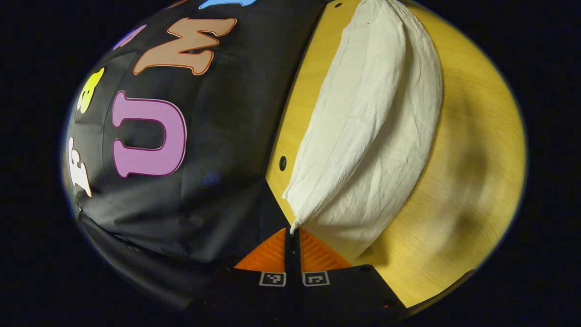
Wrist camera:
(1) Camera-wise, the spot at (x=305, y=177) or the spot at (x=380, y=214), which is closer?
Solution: spot at (x=380, y=214)
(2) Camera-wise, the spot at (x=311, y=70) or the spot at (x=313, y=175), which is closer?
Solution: spot at (x=313, y=175)
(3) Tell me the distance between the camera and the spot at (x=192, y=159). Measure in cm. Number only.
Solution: 44
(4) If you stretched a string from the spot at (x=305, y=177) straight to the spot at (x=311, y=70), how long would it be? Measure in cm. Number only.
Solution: 40
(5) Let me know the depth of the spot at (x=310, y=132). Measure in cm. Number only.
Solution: 40
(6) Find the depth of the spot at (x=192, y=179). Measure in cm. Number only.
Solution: 46
